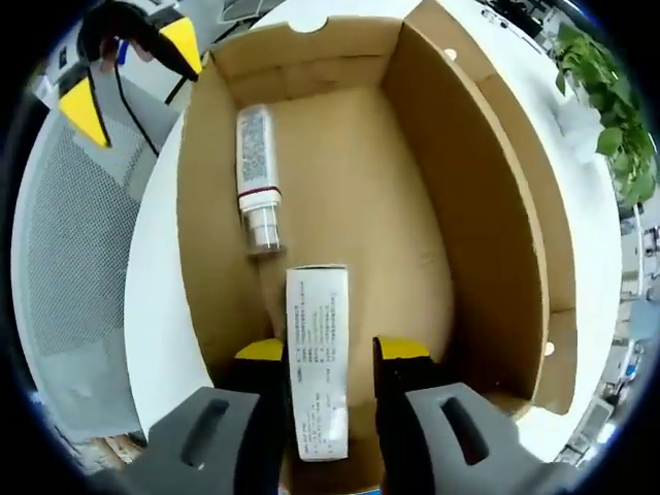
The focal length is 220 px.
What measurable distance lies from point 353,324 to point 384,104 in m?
0.196

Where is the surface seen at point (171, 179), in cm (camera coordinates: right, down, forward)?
(-15.5, -6.2, 16.4)

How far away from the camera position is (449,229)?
0.485 ft

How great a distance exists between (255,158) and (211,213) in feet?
0.187

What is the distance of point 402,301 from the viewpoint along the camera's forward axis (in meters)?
0.151

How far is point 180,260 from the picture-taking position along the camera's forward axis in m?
0.066

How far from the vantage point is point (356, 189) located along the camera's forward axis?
161 millimetres

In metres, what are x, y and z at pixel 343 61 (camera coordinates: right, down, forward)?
(0.011, -0.153, 0.134)

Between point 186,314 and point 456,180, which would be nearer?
point 456,180

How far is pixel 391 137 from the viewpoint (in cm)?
16.8

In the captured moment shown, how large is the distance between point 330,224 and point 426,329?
0.110 metres

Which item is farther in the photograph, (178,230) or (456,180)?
(456,180)

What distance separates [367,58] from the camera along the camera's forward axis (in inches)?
5.25

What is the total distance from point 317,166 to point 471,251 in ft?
0.428

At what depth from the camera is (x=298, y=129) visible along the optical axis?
0.168 meters

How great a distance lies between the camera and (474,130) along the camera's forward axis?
3.61 inches

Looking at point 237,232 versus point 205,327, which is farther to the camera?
point 237,232

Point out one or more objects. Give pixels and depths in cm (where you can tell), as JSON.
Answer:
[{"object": "white printed carton", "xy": [319, 383], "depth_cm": 8.4}, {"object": "open cardboard shoe box", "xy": [486, 207], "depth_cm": 10.3}, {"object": "white label", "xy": [257, 175], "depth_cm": 13.2}, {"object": "grey mesh chair", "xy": [72, 257]}]
